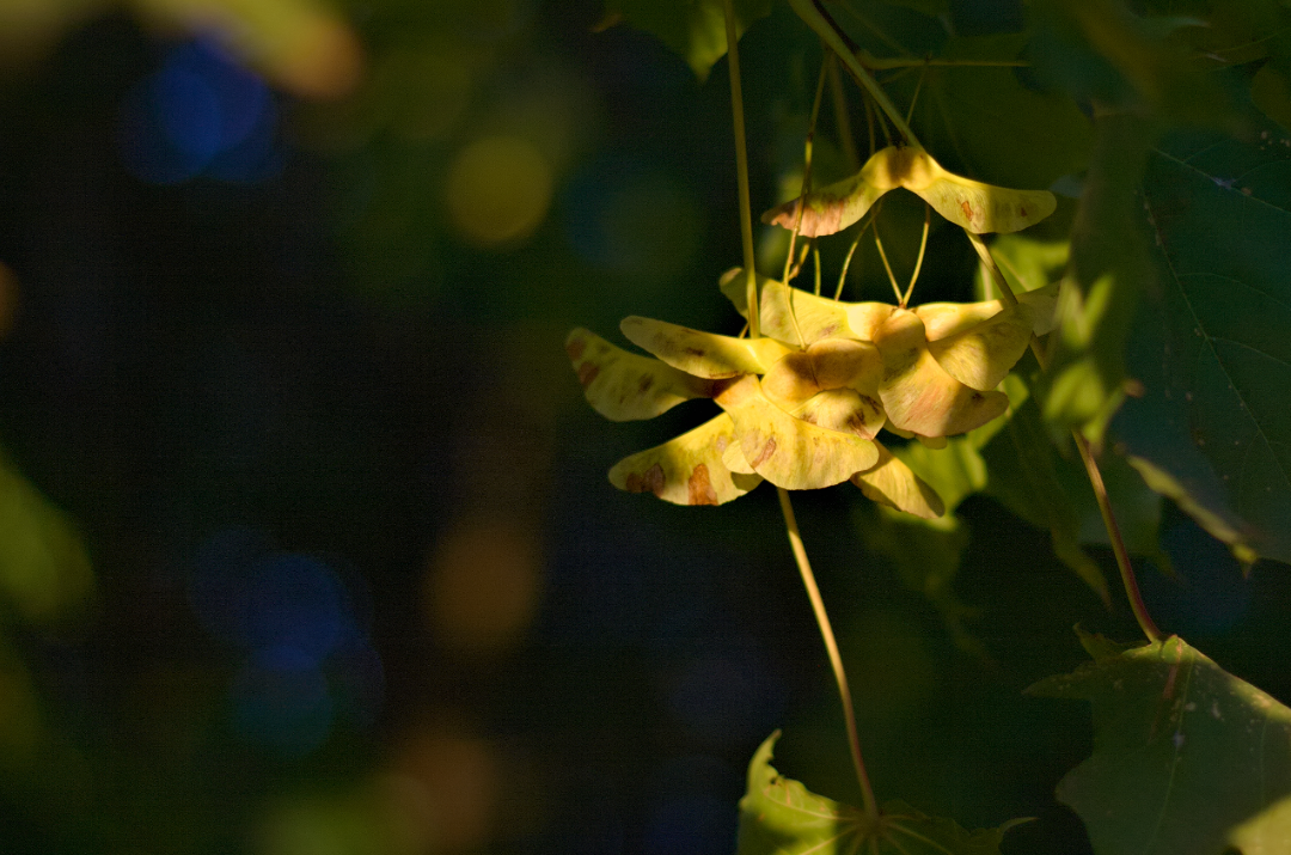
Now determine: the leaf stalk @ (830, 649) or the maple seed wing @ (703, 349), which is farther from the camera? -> The leaf stalk.
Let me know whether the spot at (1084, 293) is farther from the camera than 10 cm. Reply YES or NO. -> YES
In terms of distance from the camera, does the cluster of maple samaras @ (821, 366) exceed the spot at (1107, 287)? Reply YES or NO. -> YES
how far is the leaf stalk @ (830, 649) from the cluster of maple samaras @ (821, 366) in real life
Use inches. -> Best guess: 4 in.
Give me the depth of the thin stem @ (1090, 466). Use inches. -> It's 12 in away.
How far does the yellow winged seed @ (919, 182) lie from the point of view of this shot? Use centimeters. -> Its depth is about 32 cm.
